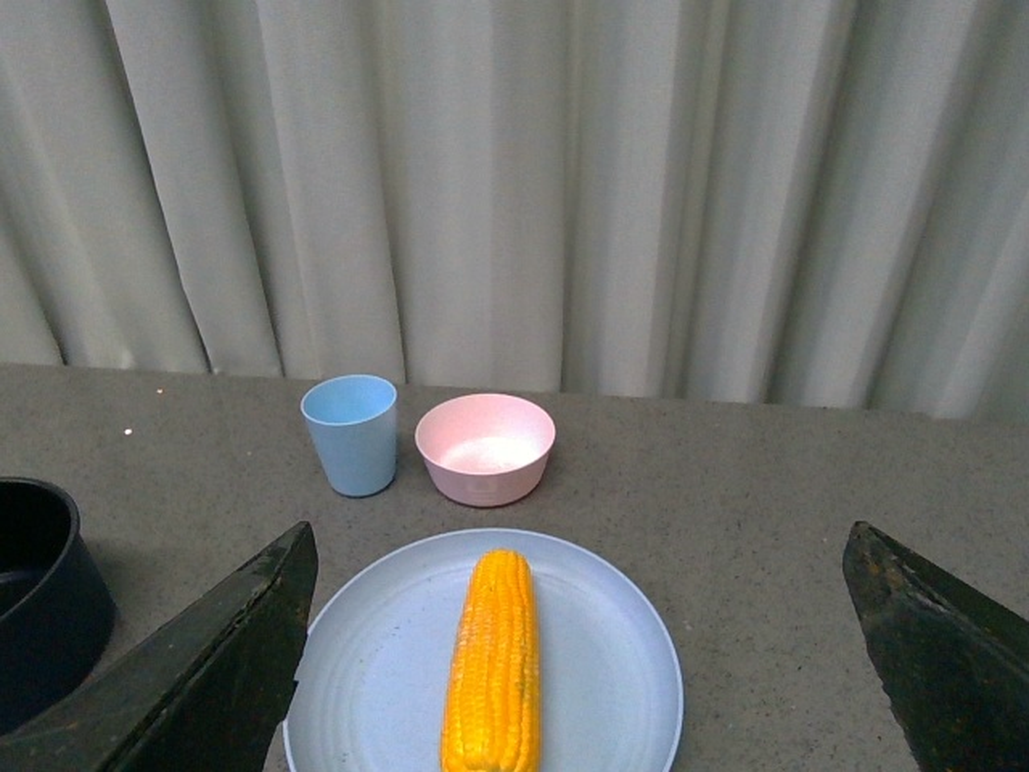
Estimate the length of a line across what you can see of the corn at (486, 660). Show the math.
Real size ≈ 4.8 cm
Endpoints: (452, 660), (539, 660)
Size in pixels = 539 − 452 = 87 px
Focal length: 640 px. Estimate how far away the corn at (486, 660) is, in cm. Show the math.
Depth = focal length × real size / size in pixels = 640 × 4.8 / 87 = 35.3 cm
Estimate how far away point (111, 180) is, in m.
0.609
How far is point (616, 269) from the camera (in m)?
0.631
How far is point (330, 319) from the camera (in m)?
0.670
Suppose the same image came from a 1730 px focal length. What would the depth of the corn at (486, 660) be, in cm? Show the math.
Depth = focal length × real size / size in pixels = 1730 × 4.8 / 87 = 95.4 cm
